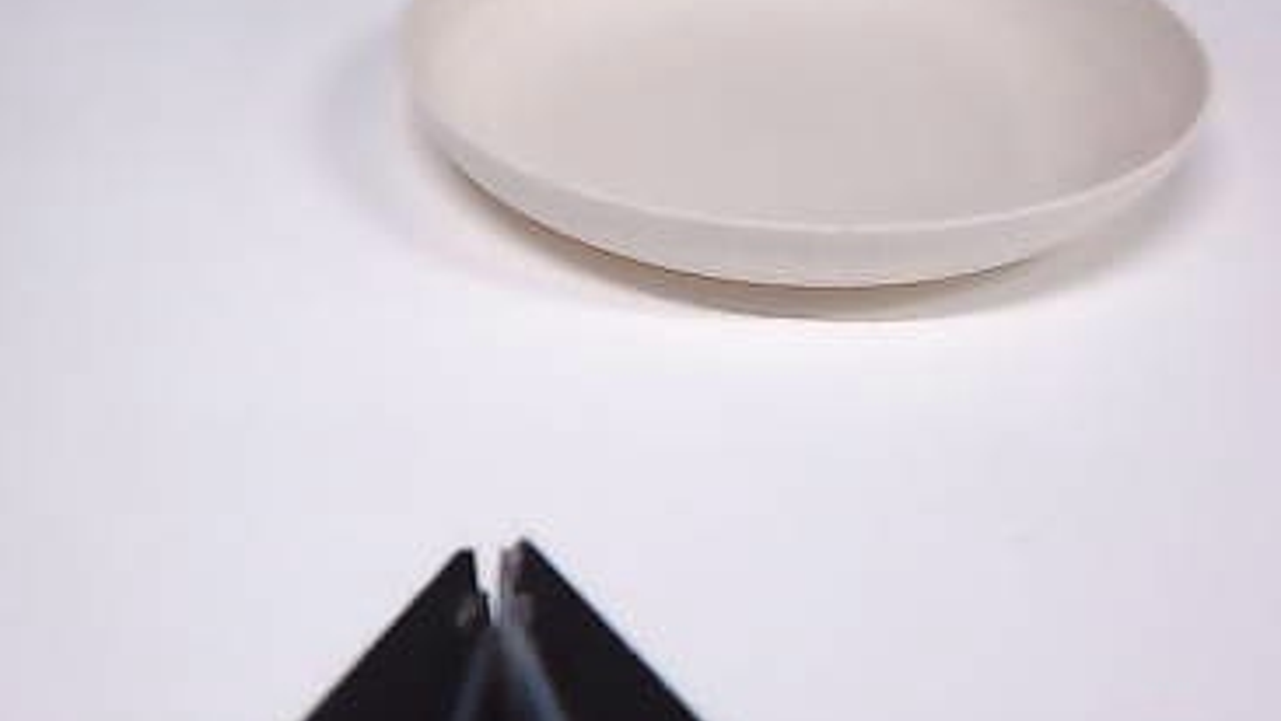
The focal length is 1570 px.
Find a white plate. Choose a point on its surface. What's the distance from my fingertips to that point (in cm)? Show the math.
Where the fingertips would meet: pixel (495, 590), depth ≈ 13.4 cm
White plate: pixel (768, 89), depth ≈ 43.3 cm
Ahead = object depth - fingertip depth = 43.3 - 13.4 = 29.9 cm
Right of the fingertips ≈ 7.5 cm
Down from the fingertips ≈ -8.0 cm
Total distance = sqrt(ahead^2 + right^2 + down^2) = sqrt(29.9^2 + 7.5^2 + (-8.0)^2) = 31.8 cm
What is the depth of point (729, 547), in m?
0.290
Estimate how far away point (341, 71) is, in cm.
45.4
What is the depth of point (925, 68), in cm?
44.0
